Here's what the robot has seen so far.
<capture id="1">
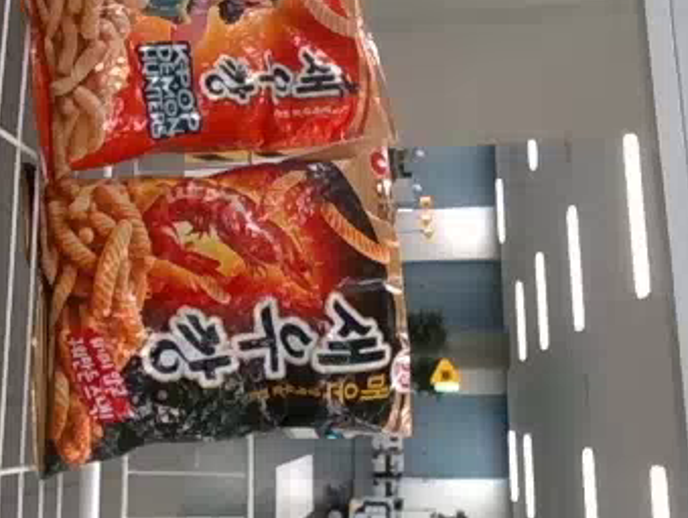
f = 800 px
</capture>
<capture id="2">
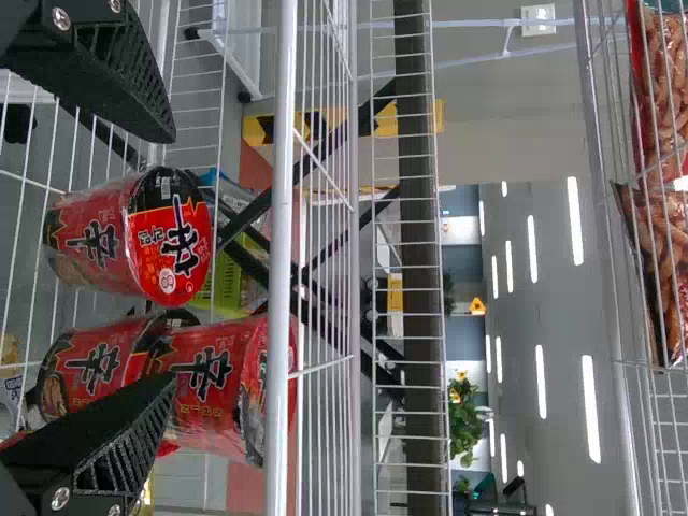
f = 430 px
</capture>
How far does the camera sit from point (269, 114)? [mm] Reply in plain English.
Roughly 1744 mm from the viewpoint.
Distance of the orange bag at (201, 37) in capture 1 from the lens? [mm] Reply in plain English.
Depth: 440 mm.
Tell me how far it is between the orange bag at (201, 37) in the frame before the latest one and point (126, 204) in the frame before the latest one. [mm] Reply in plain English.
About 104 mm, straight-line.
